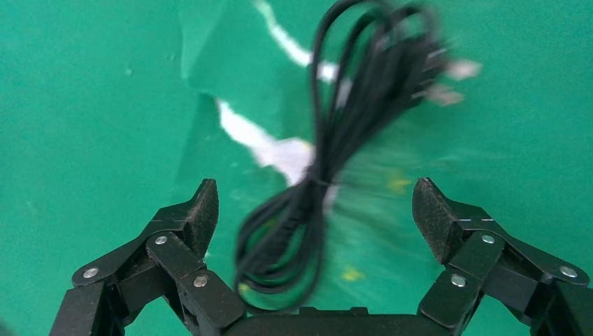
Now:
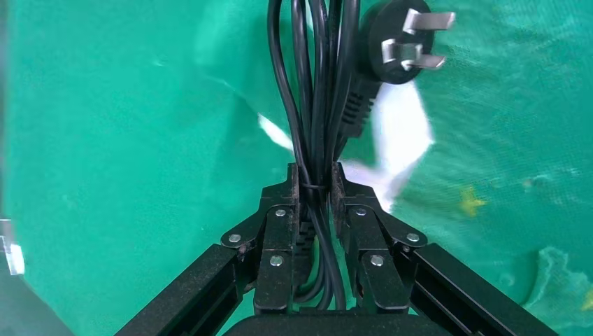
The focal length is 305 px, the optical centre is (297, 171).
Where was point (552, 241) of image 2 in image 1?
hidden
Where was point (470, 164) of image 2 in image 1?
[397, 152]
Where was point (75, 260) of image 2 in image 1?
[36, 269]
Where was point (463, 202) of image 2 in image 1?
[394, 186]
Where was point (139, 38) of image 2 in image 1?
[110, 48]
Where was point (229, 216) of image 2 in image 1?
hidden
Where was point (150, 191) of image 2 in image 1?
[117, 192]
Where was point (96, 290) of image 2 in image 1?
[57, 298]
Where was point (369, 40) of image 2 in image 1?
moved
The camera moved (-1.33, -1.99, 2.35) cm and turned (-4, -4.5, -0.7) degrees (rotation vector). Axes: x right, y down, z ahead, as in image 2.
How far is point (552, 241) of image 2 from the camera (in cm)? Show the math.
In image 1: hidden, so can't triangulate
Depth ~ 15.0 cm
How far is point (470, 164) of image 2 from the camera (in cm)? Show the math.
In image 1: (397, 152)
Lens distortion: small
Without the rotation = (397, 152) rotated by (4, 4.5, 0.7) degrees = (425, 131)
Shift in x = 425 - 470 = -45 px
Pixels from centre = 425 - 297 = 128 px
Depth = (focal length * move right - pixels from centre * move ahead) / shift = (305 * (-1.33) - 128 * 2.35) / (-45) = (-405.65 - 300.8) / (-45) = -706.45 / (-45) = 15.7 cm
